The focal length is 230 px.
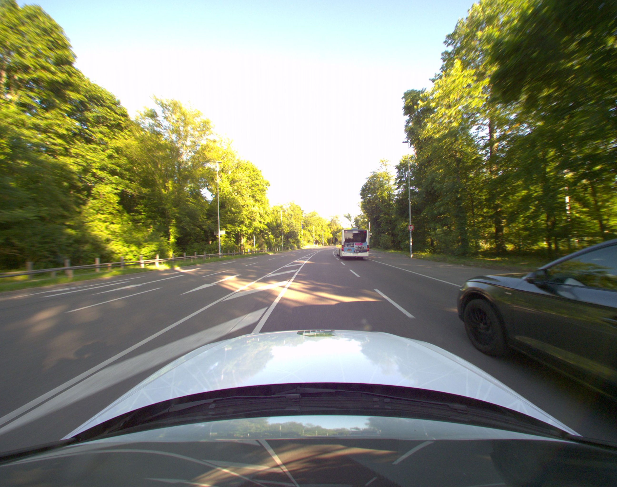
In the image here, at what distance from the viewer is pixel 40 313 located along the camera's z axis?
5.65 m

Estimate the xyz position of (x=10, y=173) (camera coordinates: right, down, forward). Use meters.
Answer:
(-14.19, -3.17, 10.83)

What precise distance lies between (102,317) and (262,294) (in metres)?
3.83

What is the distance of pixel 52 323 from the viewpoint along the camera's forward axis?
4801mm

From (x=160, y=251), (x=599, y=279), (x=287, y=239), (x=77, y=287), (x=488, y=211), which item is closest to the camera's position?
(x=599, y=279)

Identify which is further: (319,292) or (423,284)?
(423,284)

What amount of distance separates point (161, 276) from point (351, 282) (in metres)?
10.8

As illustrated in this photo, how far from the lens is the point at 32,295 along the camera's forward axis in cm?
838

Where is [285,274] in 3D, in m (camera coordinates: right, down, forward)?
(-1.44, 1.69, 12.25)

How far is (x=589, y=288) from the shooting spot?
198cm

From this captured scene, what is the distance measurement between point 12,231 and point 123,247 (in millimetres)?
5651

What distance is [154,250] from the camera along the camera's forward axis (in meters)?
20.3

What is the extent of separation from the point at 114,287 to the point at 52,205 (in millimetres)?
11746

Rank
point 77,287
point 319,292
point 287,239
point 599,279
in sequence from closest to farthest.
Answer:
point 599,279 < point 319,292 < point 77,287 < point 287,239

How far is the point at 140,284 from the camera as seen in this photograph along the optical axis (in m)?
9.99

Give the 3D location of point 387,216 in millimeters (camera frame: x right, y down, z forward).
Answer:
(15134, -5058, 46994)

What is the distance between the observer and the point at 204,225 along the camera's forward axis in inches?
1033

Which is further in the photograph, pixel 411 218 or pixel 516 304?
pixel 411 218

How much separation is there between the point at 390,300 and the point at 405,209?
24.9 m

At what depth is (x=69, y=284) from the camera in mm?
10509

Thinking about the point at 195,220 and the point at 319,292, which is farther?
the point at 195,220

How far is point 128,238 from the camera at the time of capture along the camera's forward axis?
64.0 feet

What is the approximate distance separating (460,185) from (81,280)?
2451 centimetres
